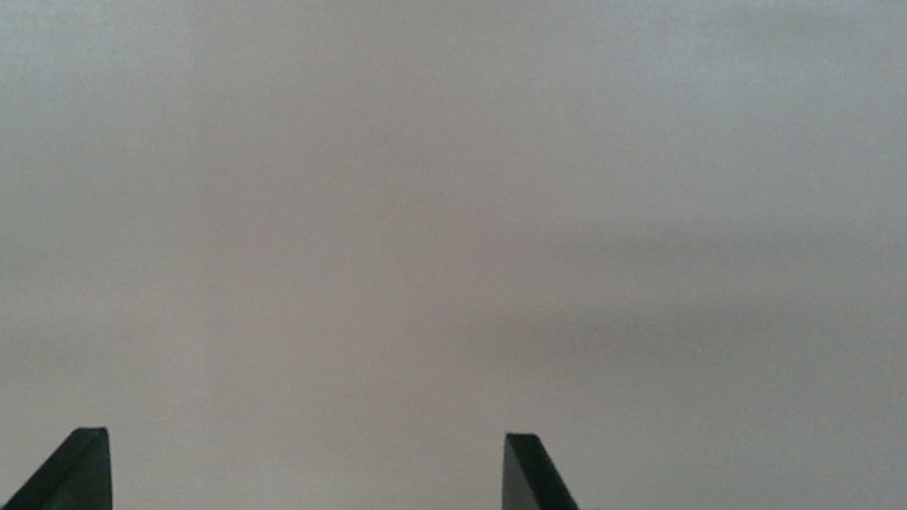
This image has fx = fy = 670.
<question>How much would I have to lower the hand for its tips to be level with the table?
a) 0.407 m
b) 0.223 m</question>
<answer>a</answer>
